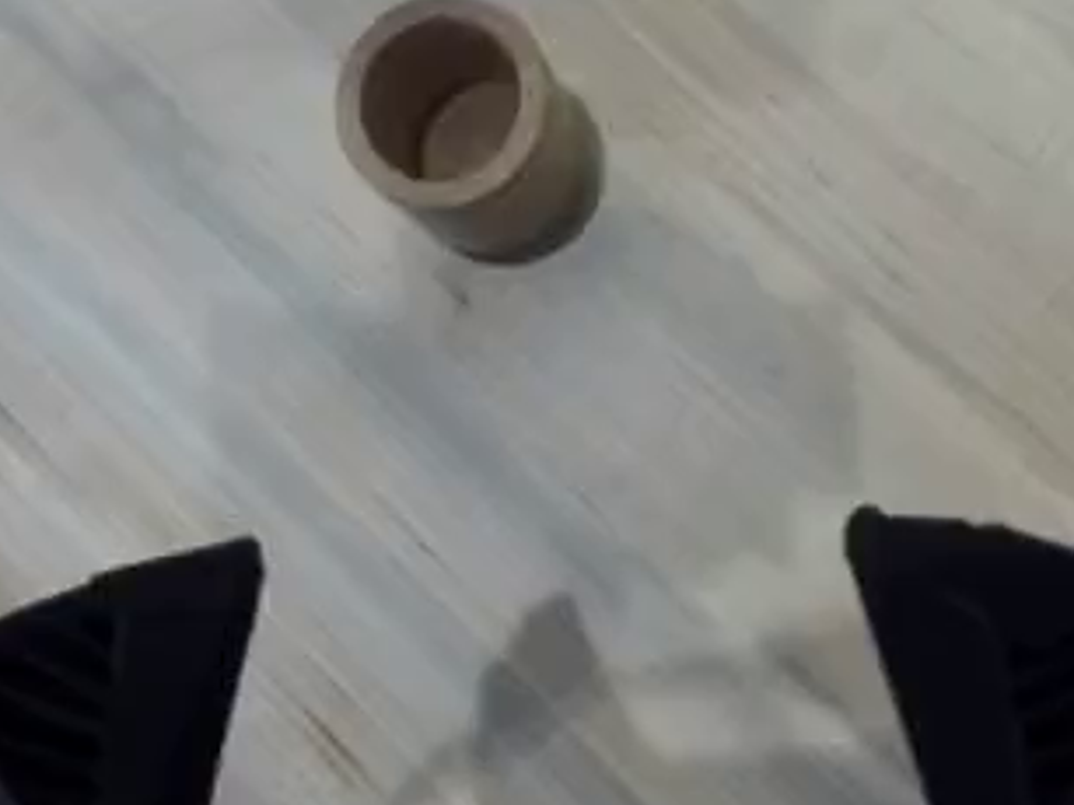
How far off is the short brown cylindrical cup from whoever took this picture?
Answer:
36.4 cm
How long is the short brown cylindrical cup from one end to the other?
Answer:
8.4 cm
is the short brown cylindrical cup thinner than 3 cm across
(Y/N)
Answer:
N
